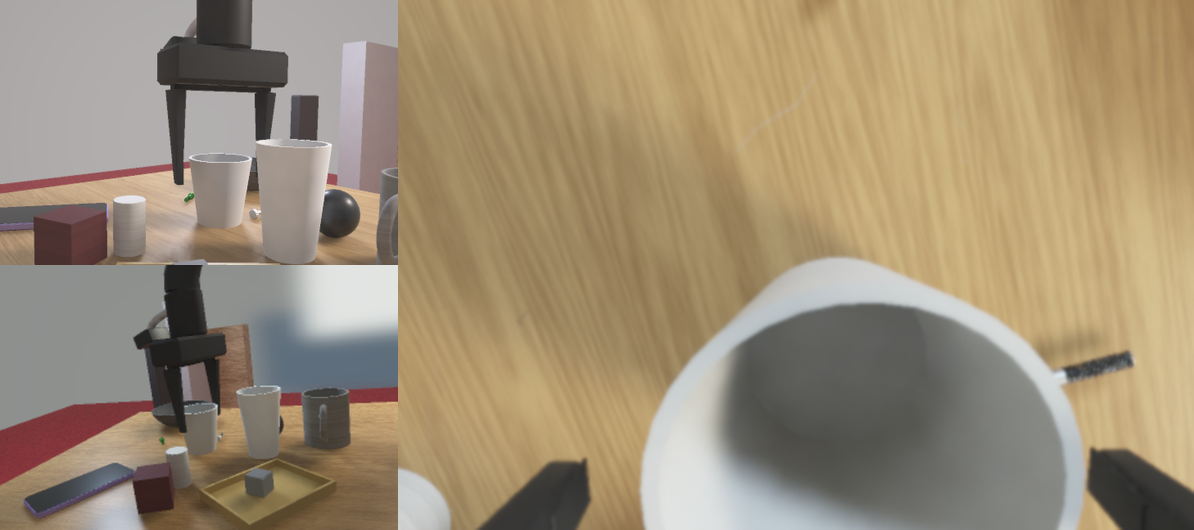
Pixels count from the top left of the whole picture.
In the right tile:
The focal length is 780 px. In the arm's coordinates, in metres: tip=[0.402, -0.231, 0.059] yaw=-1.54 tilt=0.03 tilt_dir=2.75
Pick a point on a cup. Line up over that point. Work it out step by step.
Cup: at (862, 476)
Spot straight below the gripper: (829, 390)
Offset right in the picture ≈ 0.008 m
Offset up in the picture ≈ -0.016 m
Picture right, in the arm's axes = (cos(yaw), sin(yaw)) = (cos(-1.54), sin(-1.54)) = (0.031, -1.000)
Picture up, in the arm's axes = (-sin(yaw), cos(yaw)) = (1.000, 0.031)
Move = offset right × picture right + offset up × picture up = 0.008 × (0.031, -1.000) + (-0.016) × (1.000, 0.031) = (-0.016, -0.008) m
Target = tip + move = (0.402, -0.231) + (-0.016, -0.008) = (0.386, -0.239) m
Distance to move = √((-0.016)² + (-0.008)²) = 0.018 m
Lined up already (within 0.02 m)? 0.018 < 0.02, so yes
